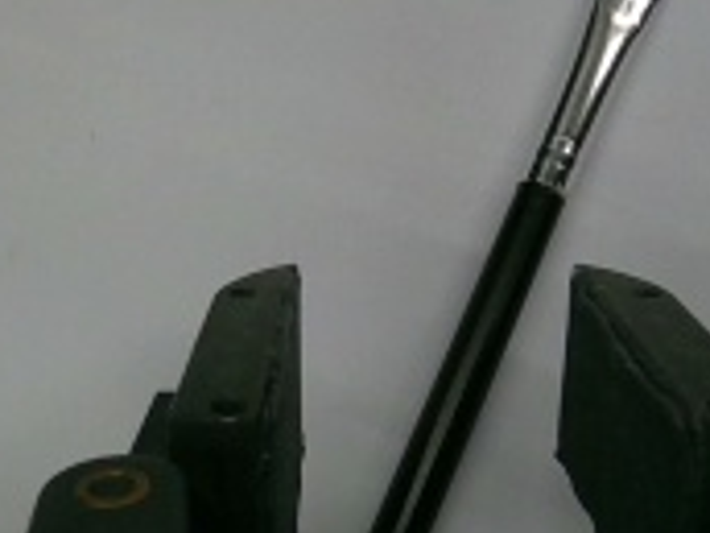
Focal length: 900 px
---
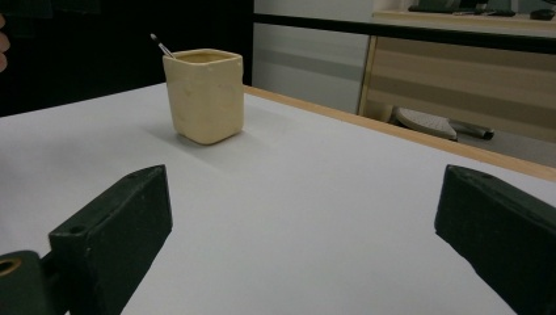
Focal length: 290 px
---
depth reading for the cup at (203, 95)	34.5cm.
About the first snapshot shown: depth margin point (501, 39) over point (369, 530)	2.7cm.
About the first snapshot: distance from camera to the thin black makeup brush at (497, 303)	12.9cm.
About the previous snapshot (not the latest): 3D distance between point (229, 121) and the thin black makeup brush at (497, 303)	5.2cm.
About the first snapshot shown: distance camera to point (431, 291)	13.2cm.
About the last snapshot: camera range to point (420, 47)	129.4cm.
